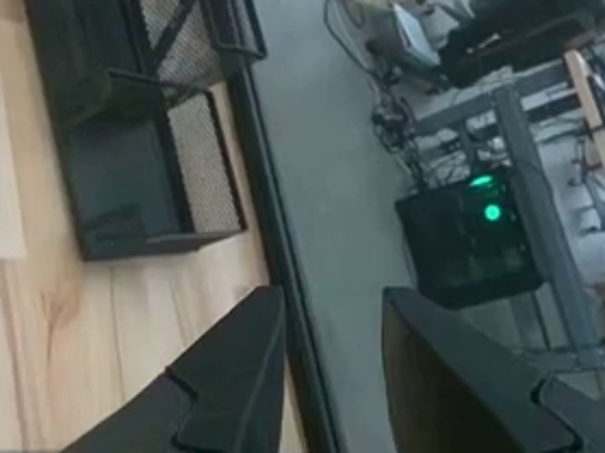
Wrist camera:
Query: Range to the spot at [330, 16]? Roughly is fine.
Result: 303 cm.
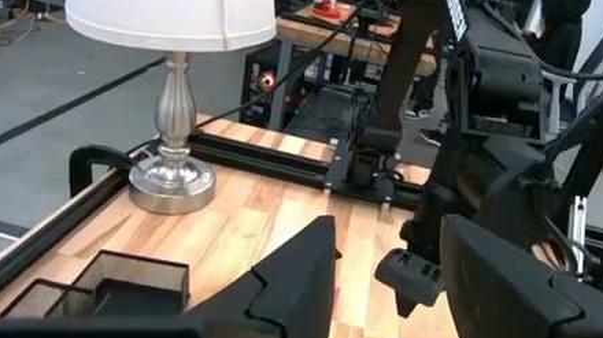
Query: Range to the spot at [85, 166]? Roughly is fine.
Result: 74 cm.
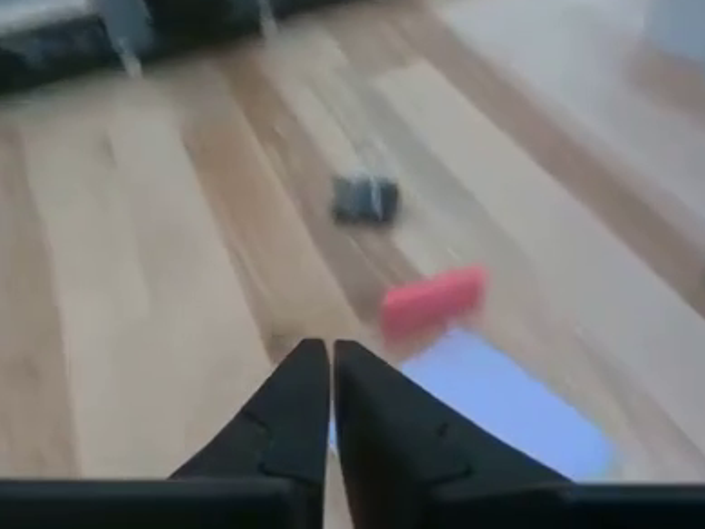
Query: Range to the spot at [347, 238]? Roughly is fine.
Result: 30 cm.
